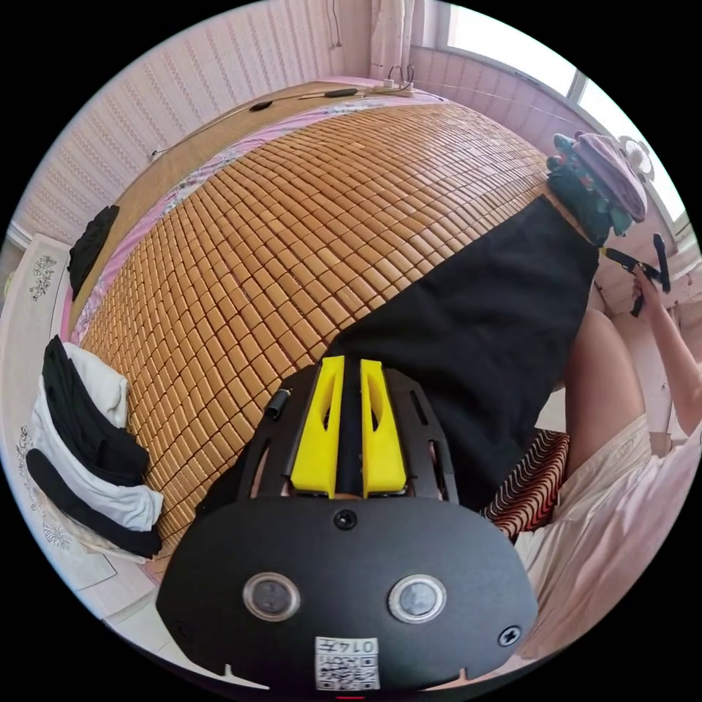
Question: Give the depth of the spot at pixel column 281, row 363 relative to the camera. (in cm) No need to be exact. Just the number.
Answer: 25

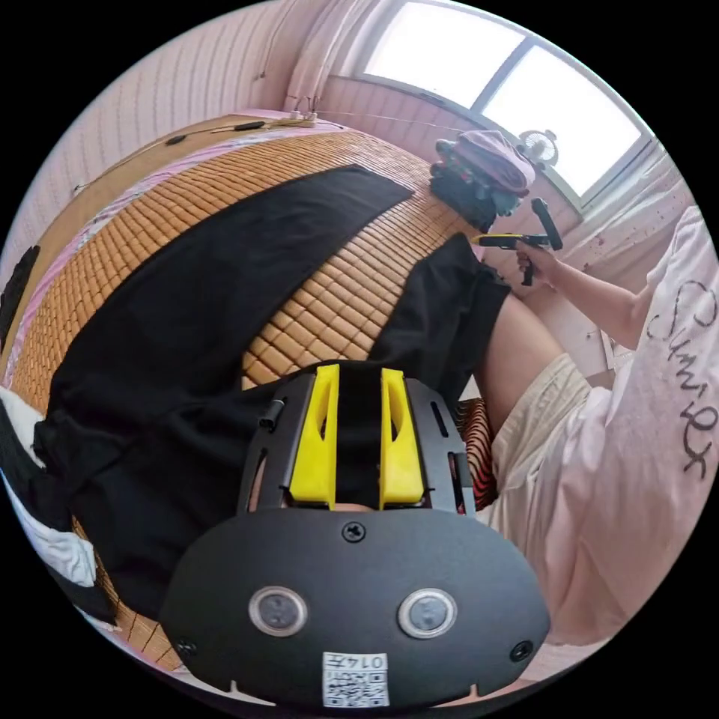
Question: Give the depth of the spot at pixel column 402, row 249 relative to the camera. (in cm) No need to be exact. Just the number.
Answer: 37

